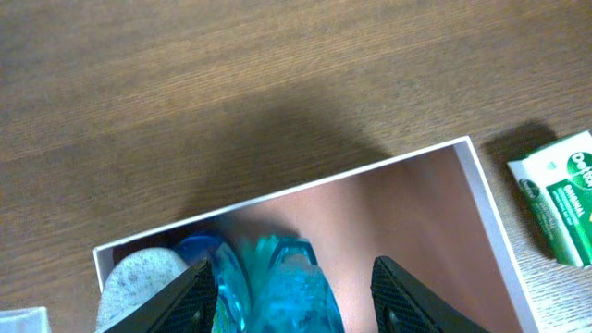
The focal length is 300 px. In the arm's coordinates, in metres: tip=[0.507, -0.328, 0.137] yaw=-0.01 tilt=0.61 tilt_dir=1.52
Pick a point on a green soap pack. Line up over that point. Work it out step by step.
Green soap pack: at (551, 171)
Spot straight below the gripper: (289, 237)
Error right in the picture ≈ 0.191 m
Error up in the picture ≈ 0.051 m
Picture right, in the arm's axes = (cos(yaw), sin(yaw)) = (cos(-0.01), sin(-0.01)) = (1.000, -0.010)
Picture up, in the arm's axes = (-sin(yaw), cos(yaw)) = (0.010, 1.000)
Move = error right × picture right + error up × picture up = 0.191 × (1.000, -0.010) + 0.051 × (0.010, 1.000) = (0.192, 0.049) m
Target = tip + move = (0.507, -0.328) + (0.192, 0.049) = (0.699, -0.279) m
Distance to move = √(0.192² + 0.049²) = 0.198 m
Lined up to begin with (within 0.02 m)? 0.198 ≥ 0.02, so no
